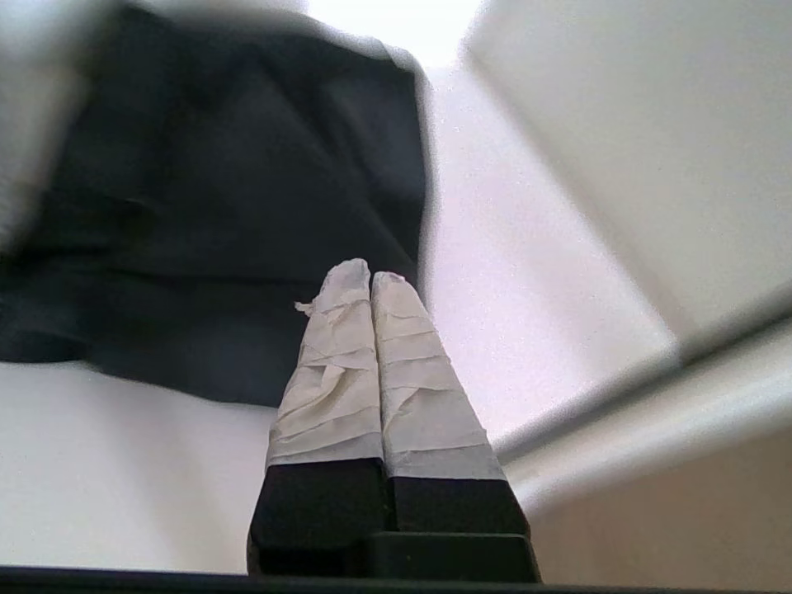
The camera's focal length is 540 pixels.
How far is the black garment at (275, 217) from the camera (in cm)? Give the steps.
Real span ≈ 28.1 cm
Opposite edges: (53, 177), (418, 244)
Apparent span = √((418 - 53)² + (244 - 177)²) = 371 px
Depth = focal length · real span / apparent span = 540 · 28.1 / 371 = 40.9 cm
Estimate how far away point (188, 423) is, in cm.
38.7
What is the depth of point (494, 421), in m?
0.470
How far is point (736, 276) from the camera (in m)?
0.545
